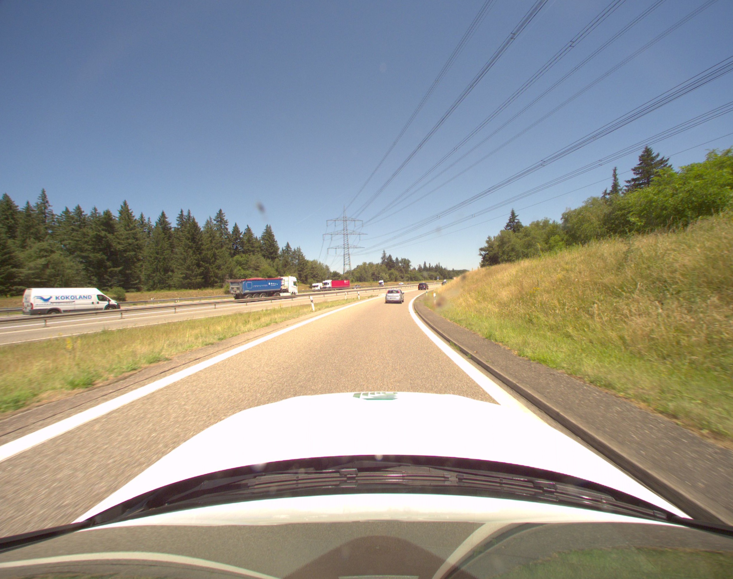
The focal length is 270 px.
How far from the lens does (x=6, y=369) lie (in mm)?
5415

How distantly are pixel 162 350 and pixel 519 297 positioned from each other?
13202 millimetres

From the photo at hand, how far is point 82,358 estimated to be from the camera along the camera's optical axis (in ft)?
19.2

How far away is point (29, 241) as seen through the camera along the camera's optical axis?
73669 millimetres

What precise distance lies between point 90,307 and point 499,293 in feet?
123

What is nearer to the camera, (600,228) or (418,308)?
(418,308)

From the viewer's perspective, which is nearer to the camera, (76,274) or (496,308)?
(496,308)

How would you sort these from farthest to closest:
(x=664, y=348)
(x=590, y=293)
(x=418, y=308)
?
(x=418, y=308) > (x=590, y=293) > (x=664, y=348)

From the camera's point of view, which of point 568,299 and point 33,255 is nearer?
point 568,299

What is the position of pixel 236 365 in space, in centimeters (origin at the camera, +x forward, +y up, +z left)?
(562, -156, 276)

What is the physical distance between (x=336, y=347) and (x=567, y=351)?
17.3 ft

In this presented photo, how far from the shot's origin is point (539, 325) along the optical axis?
8077mm

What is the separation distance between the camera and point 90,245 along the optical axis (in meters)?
79.0

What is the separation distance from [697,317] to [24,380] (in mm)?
12627

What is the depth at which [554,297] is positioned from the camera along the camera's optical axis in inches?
399

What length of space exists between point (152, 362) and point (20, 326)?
26944 millimetres

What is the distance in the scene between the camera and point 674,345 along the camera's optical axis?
4.84 m

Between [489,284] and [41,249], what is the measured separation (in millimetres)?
107514

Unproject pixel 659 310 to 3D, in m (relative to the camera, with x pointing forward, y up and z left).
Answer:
(5.62, -0.45, -5.91)

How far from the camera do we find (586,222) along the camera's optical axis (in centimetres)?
5185

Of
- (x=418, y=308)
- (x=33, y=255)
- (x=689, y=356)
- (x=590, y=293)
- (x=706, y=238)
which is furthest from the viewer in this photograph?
(x=33, y=255)

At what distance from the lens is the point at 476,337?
7.97 metres

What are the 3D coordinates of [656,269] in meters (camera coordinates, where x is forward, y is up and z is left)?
(7.57, 0.49, -7.85)
